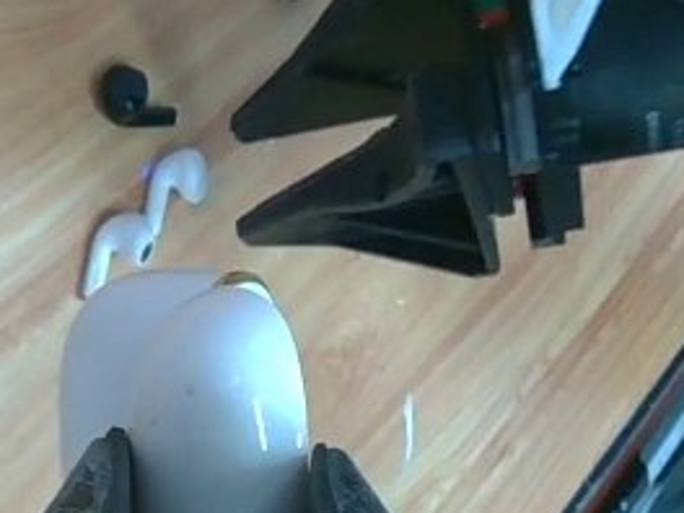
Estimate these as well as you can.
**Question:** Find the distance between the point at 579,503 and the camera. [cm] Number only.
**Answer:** 56.9

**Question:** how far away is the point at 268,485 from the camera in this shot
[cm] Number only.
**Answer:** 13.3

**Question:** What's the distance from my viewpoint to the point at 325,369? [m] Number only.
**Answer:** 0.429

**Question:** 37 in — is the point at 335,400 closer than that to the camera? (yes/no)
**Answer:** Yes

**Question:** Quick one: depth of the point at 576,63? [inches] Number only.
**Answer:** 10.8

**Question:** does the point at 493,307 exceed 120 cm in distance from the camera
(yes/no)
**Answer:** No

